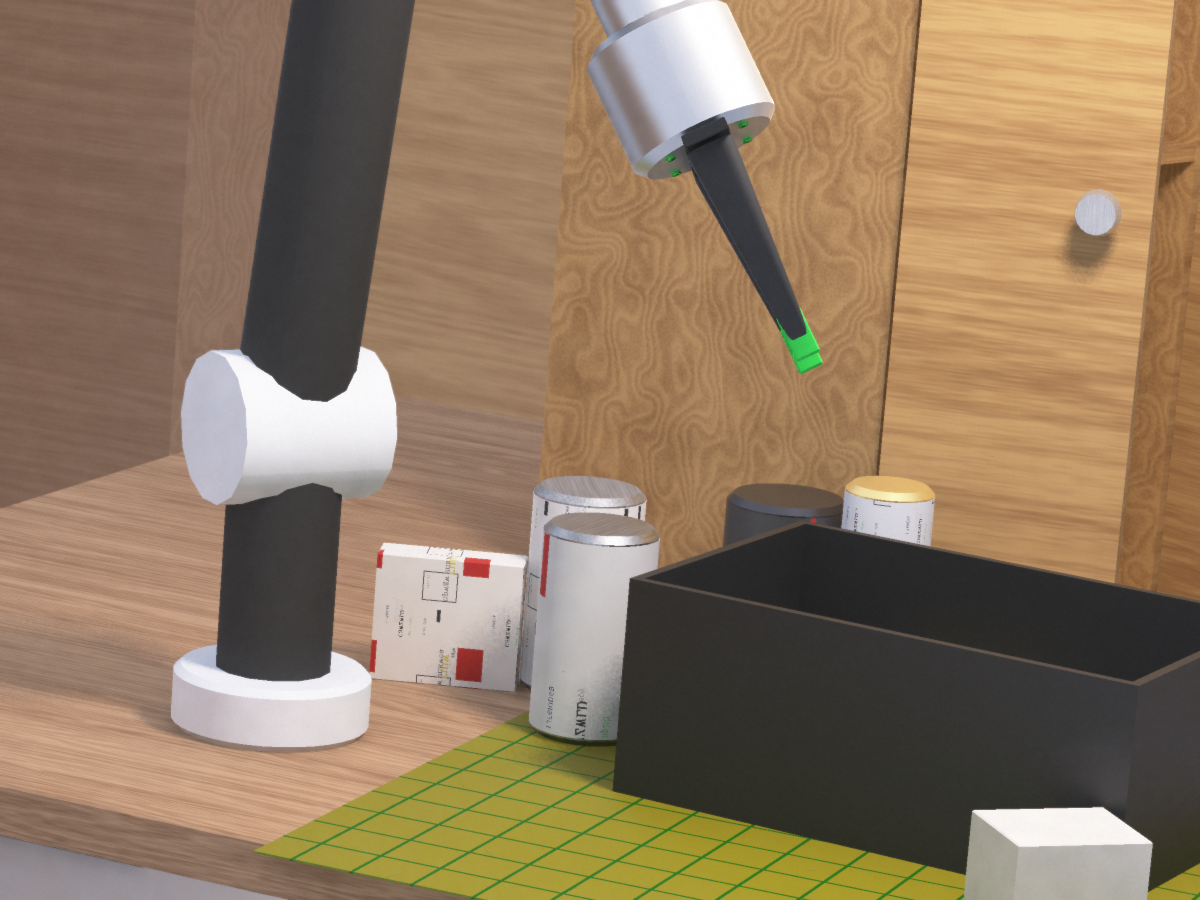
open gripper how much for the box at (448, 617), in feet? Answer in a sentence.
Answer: A grasp on the box at (448, 617) requires a jaw opening of about 0.3 ft.
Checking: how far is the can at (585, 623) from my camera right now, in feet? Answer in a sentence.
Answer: Measured from the camera, the can at (585, 623) is 8.6 ft away.
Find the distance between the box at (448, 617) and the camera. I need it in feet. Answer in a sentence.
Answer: The distance between the lens and the box at (448, 617) is 9.0 ft.
